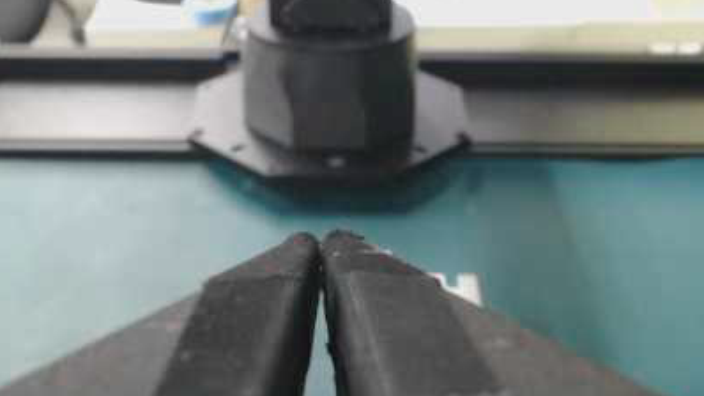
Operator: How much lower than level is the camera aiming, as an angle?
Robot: 30°
